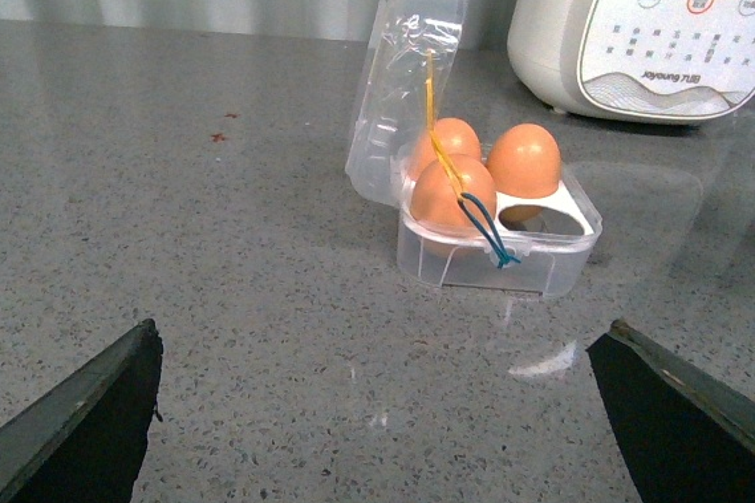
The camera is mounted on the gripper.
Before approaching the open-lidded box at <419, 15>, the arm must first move 3.2 centimeters right and 3.4 centimeters up.
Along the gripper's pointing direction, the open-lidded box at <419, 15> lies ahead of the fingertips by 17.6 centimeters.
